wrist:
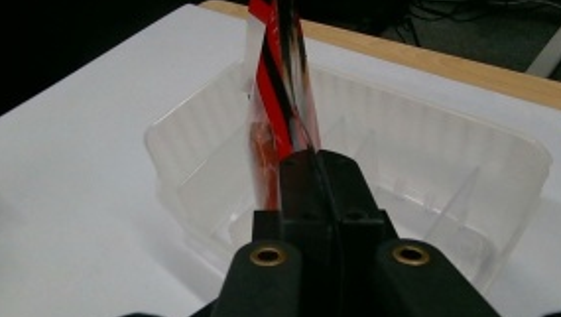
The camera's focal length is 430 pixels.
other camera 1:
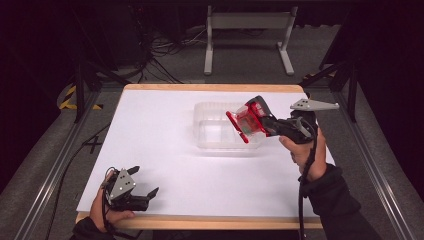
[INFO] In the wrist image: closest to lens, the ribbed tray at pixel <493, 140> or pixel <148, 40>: ribbed tray at pixel <493, 140>
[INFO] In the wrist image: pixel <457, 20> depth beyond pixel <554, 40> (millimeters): 249
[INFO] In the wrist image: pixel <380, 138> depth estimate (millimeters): 322
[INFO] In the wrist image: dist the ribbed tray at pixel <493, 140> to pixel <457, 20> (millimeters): 1819
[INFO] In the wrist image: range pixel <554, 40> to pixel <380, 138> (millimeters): 1656
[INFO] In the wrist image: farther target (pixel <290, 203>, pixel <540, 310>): pixel <540, 310>
